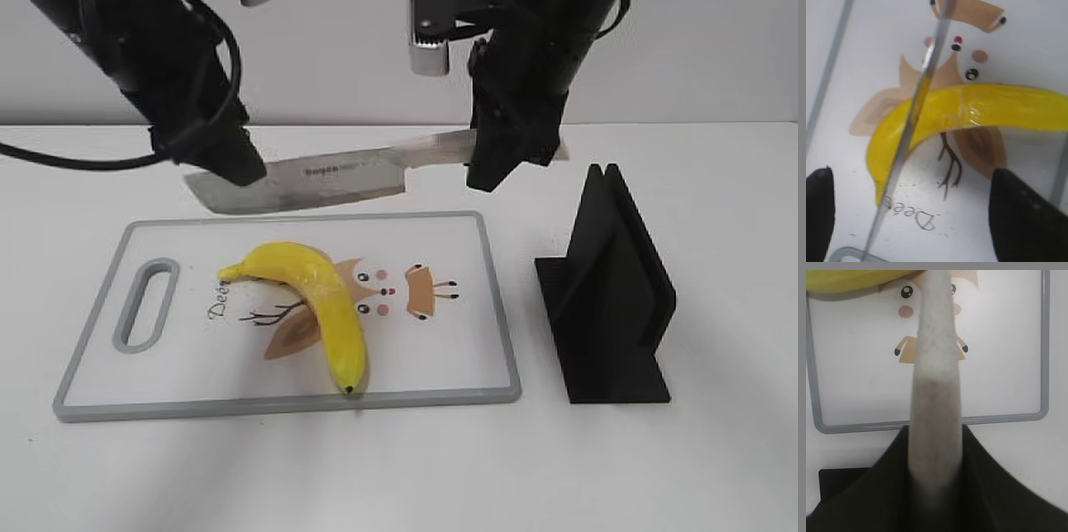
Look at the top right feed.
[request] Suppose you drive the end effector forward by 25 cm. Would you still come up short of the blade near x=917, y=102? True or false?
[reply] false
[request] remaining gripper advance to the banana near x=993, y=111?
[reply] 139 mm
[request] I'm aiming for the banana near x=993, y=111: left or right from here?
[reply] right
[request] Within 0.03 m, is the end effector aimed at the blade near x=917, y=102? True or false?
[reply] true
